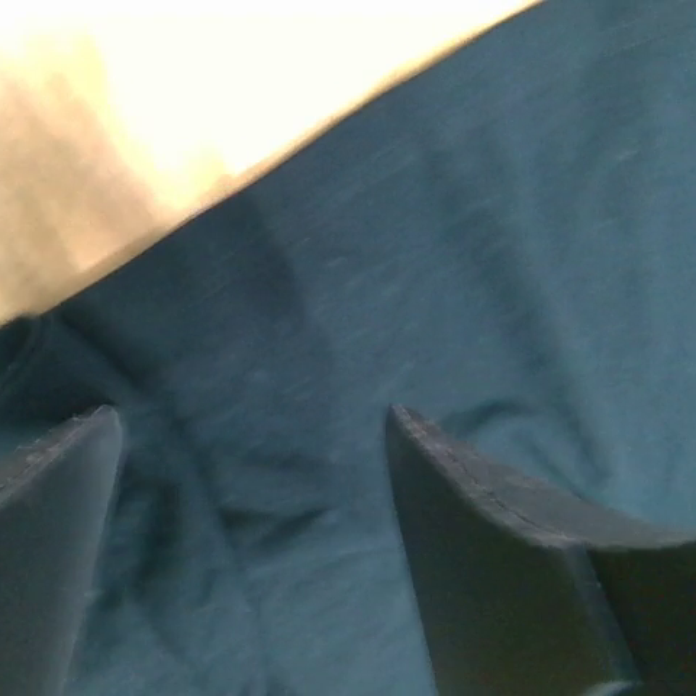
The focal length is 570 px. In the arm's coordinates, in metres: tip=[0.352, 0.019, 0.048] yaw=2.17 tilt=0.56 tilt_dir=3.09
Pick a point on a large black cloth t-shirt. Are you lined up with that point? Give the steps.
Large black cloth t-shirt: pixel (496, 254)
Spot straight below the gripper: (219, 369)
Error right in the image ≈ 0.097 m
Error up in the image ≈ 0.027 m
Image right, in the arm's axes = (cos(yaw), sin(yaw)) = (cos(2.17), sin(2.17)) = (-0.564, 0.826)
Image up, in the arm's axes = (-sin(yaw), cos(yaw)) = (-0.826, -0.564)
Move = error right · image right + error up · image up = 0.097 · (-0.564, 0.826) + 0.027 · (-0.826, -0.564) = (-0.077, 0.065) m
Goal = tip + move = (0.352, 0.019) + (-0.077, 0.065) = (0.275, 0.084) m
Length of the move = √((-0.077)² + 0.065²) = 0.101 m
Lined up (within 0.02 m)? 0.101 ≥ 0.02, so no
